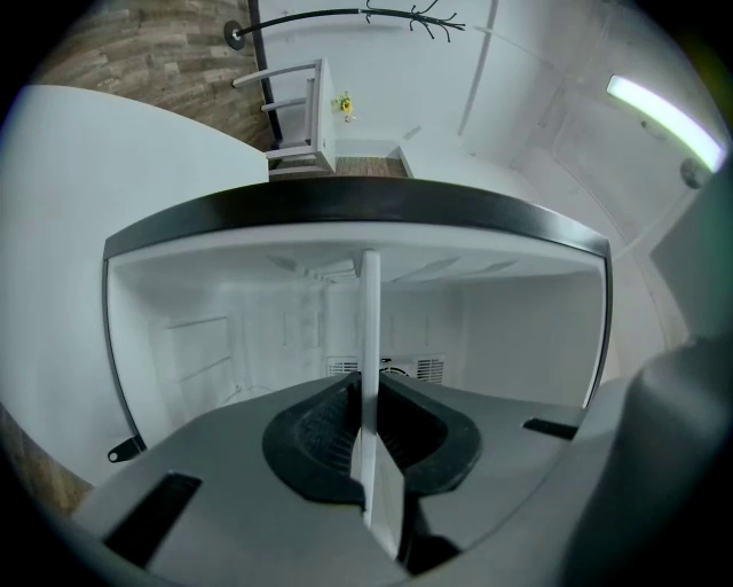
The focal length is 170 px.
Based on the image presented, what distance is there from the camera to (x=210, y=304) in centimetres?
19.3

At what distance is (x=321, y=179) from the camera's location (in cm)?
6.2

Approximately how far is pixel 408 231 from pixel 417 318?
0.23 m

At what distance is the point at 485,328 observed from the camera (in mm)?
224

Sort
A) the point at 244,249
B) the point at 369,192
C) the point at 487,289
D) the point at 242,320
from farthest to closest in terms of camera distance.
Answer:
the point at 242,320 → the point at 487,289 → the point at 244,249 → the point at 369,192

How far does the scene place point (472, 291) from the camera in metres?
0.25

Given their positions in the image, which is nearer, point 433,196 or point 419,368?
point 433,196

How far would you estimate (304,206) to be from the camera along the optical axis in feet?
0.20

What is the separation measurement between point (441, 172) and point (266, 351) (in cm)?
179.4

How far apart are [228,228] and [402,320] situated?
0.25 meters

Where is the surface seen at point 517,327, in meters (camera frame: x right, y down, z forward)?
(0.179, 0.043, 0.164)

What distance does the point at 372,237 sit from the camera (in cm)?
6.5

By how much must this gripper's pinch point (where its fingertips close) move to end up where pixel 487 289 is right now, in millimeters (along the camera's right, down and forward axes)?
(166, -55, 108)

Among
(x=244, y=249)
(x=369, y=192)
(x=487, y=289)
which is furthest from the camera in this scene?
(x=487, y=289)

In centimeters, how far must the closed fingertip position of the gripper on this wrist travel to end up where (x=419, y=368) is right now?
19.8

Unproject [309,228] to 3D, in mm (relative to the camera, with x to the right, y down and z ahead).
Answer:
(-22, -24, 64)

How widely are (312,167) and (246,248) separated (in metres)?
1.73

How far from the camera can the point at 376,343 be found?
89 millimetres

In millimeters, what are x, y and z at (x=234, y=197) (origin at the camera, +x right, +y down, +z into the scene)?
(-59, -42, 61)

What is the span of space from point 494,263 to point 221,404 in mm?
371

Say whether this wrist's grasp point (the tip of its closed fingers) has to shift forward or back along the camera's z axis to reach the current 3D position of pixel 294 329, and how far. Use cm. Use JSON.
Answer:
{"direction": "forward", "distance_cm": 15.4}

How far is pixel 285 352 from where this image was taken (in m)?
0.26

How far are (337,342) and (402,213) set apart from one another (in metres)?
0.24

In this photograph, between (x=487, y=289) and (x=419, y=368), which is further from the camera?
(x=419, y=368)

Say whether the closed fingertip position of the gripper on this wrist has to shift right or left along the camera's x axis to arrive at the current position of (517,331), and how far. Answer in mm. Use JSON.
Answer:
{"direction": "right", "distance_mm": 171}

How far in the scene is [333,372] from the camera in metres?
0.27

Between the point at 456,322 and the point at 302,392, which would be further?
the point at 456,322
